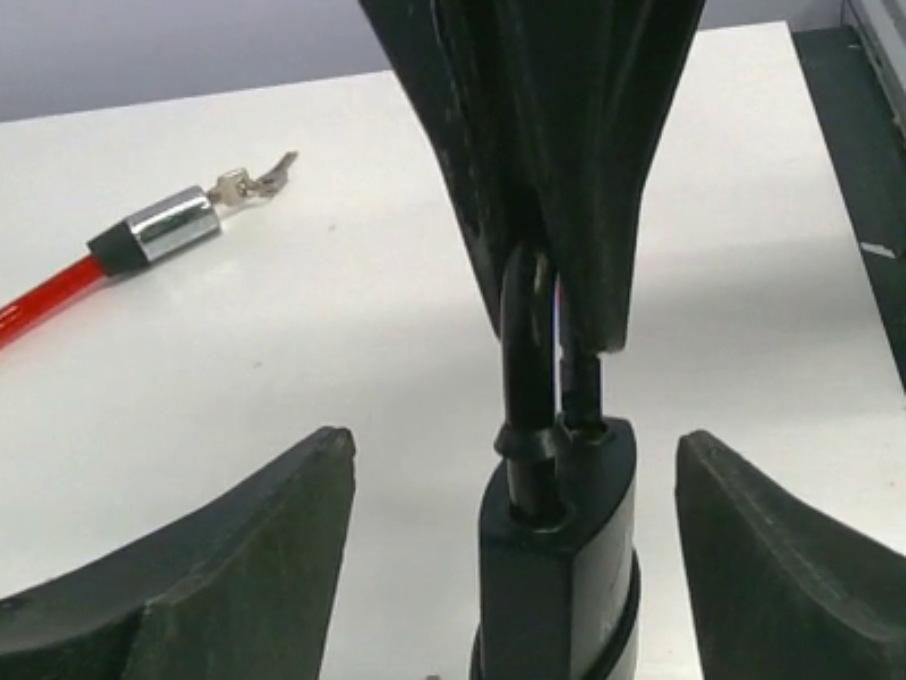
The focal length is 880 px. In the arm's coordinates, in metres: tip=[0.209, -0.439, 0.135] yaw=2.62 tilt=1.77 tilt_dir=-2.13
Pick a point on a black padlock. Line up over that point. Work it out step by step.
Black padlock: pixel (551, 631)
Where the gripper would land: (510, 447)
Gap right in the picture ~ 0.004 m
Gap up in the picture ~ -0.022 m
Picture right, in the arm's axes = (cos(yaw), sin(yaw)) = (cos(2.62), sin(2.62)) = (-0.867, 0.498)
Picture up, in the arm's axes = (-sin(yaw), cos(yaw)) = (-0.498, -0.867)
Move = gap right * picture right + gap up * picture up = 0.004 * (-0.867, 0.498) + (-0.022) * (-0.498, -0.867) = (0.007, 0.021) m
Target = tip + move = (0.209, -0.439) + (0.007, 0.021) = (0.216, -0.418) m
Distance to move = sqrt(0.007**2 + 0.021**2) = 0.022 m
Lined up before the move (within 0.02 m)? 0.022 >= 0.02, so no
